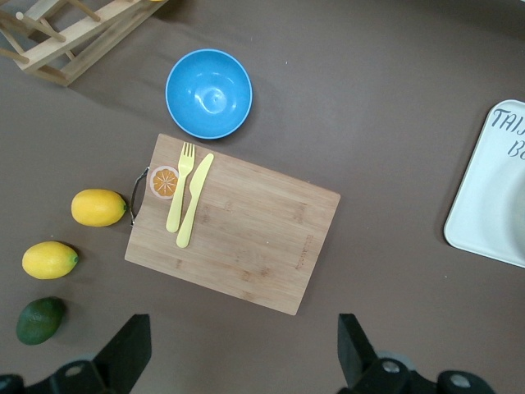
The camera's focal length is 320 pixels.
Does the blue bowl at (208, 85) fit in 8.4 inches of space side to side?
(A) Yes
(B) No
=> (A) Yes
